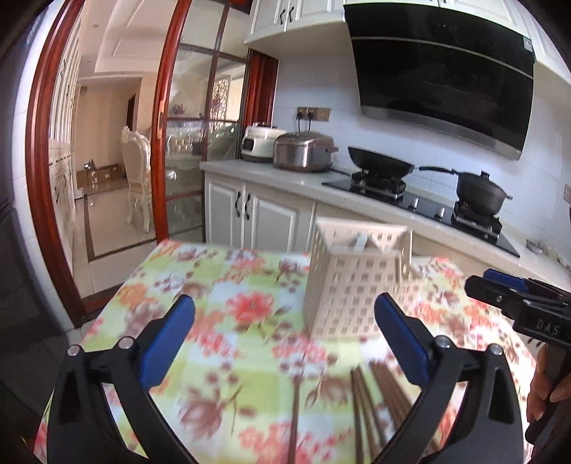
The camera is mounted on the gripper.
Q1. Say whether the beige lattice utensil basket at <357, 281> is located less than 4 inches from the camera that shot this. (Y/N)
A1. N

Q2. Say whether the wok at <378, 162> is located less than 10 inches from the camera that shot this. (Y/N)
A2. N

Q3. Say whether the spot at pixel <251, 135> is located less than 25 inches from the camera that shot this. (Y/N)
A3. N

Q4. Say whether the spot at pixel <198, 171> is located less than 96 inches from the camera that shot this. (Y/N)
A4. Y

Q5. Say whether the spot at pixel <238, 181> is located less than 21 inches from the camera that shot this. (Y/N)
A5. N

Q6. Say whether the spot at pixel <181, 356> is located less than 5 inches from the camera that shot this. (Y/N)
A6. N

